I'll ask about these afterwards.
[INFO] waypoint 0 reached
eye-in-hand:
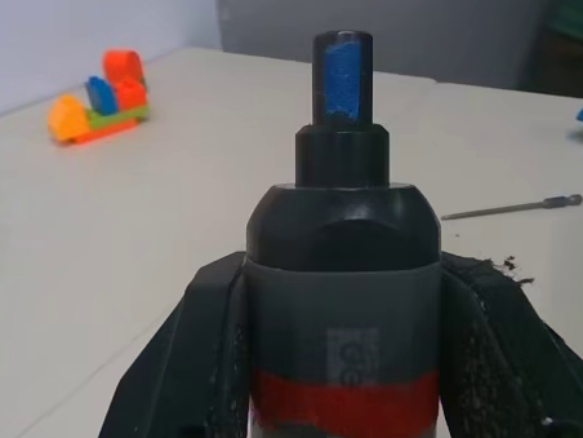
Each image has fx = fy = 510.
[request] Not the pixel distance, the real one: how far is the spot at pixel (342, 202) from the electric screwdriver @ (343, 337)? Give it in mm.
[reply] 20 millimetres
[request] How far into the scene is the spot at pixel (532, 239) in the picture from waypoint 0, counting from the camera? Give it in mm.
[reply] 303 millimetres
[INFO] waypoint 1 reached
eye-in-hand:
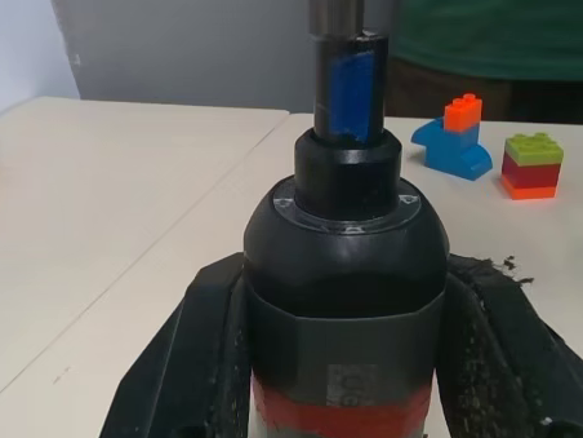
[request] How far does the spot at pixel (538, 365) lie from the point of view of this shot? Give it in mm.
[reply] 63 millimetres
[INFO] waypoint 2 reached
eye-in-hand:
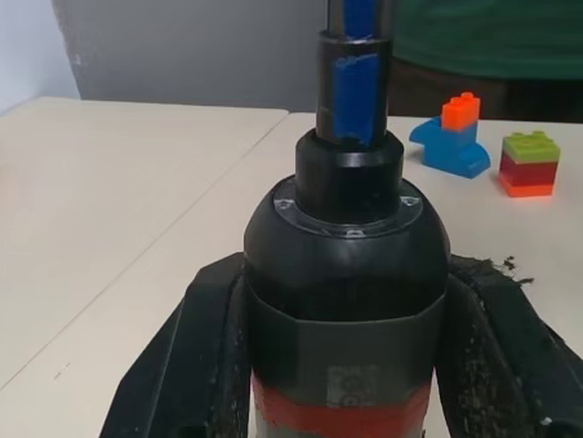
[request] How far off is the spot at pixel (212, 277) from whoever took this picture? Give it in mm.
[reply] 84 millimetres
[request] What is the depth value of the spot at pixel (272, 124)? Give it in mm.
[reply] 555 millimetres
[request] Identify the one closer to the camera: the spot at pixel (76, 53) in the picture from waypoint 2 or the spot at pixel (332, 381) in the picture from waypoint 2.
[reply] the spot at pixel (332, 381) in the picture from waypoint 2
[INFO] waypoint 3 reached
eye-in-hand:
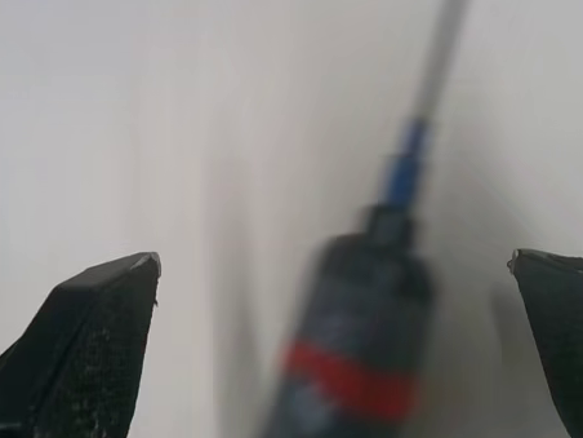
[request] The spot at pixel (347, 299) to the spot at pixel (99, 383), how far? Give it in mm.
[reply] 60 millimetres
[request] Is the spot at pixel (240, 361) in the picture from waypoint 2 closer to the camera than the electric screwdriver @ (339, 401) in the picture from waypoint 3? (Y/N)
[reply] Y
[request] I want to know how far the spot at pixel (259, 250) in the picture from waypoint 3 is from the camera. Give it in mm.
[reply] 179 millimetres
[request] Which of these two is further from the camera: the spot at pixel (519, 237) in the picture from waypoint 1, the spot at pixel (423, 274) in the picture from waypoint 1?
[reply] the spot at pixel (519, 237) in the picture from waypoint 1
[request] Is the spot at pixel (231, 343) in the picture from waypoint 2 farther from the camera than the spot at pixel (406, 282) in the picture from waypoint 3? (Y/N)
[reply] N
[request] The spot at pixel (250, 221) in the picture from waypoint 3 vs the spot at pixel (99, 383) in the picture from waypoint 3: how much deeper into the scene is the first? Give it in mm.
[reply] 113 millimetres
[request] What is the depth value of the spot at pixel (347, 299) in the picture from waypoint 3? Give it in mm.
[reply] 117 millimetres
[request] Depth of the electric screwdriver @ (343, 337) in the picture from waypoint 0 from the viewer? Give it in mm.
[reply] 76 millimetres
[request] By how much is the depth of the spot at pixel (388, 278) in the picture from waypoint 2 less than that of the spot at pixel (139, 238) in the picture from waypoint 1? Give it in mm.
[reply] 295 millimetres
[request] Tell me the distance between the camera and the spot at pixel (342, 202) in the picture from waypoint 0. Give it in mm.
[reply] 77 millimetres
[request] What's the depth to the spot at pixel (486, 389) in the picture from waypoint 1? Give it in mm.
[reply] 69 millimetres
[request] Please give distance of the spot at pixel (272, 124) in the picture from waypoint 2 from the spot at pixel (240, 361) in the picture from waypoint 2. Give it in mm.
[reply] 497 millimetres
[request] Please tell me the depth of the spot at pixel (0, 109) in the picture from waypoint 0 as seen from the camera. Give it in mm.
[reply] 558 millimetres
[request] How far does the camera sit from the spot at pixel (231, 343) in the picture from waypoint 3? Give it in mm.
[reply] 172 millimetres
